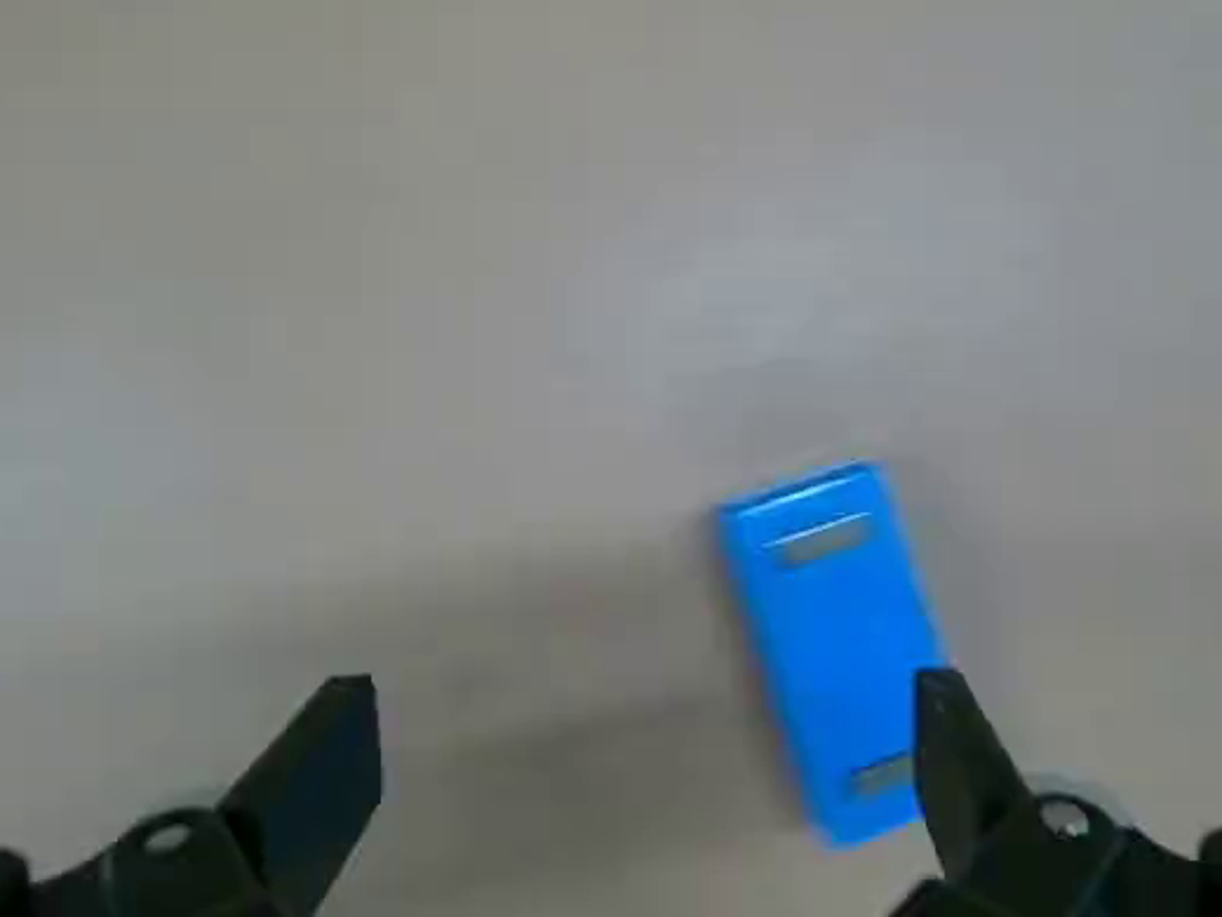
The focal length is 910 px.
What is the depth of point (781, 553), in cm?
28.7
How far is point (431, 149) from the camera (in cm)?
32.4
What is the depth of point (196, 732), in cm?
30.7
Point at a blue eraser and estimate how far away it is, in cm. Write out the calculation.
Location: (818, 553)
Endpoints: (794, 483), (904, 820)
Size in the image = √((904 − 794)² + (820 − 483)²) = 354 px
Actual size ≈ 10.8 cm
Depth = focal length × actual size ÷ size in the image = 910 × 10.8 ÷ 354 = 27.8 cm
